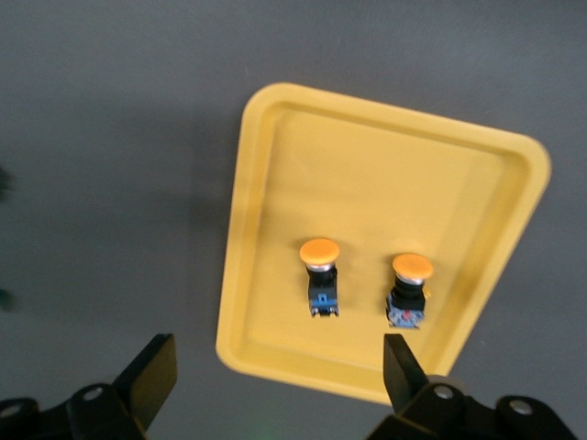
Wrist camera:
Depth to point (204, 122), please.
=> 34.2cm from the camera.
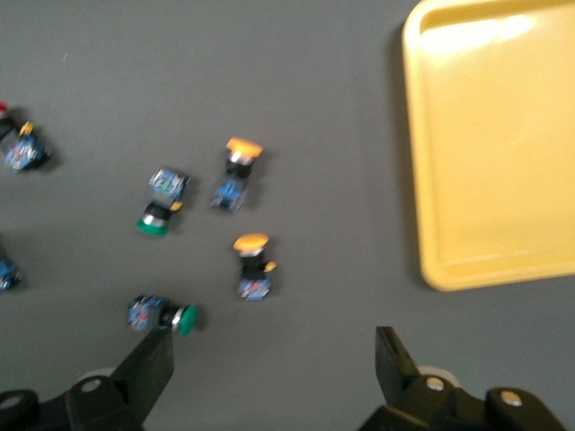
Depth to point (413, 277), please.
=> 45.4cm from the camera.
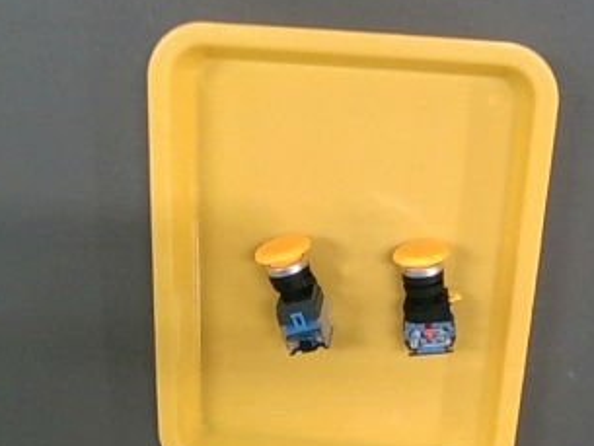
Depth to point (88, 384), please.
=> 61.0cm from the camera.
